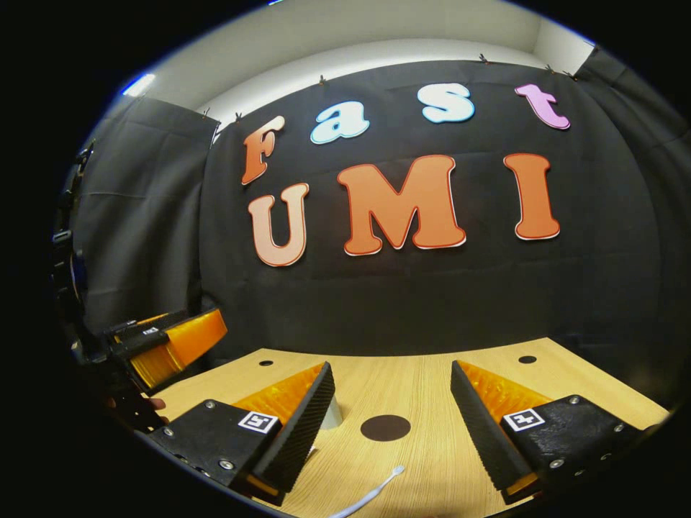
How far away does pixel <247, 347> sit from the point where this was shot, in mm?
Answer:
794 mm
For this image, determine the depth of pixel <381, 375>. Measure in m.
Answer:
0.526 m
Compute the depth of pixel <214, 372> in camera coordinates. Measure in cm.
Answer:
52.9 cm
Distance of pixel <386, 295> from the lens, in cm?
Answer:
66.0 cm
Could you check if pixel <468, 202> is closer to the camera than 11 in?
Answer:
no
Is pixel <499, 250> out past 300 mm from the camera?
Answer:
yes
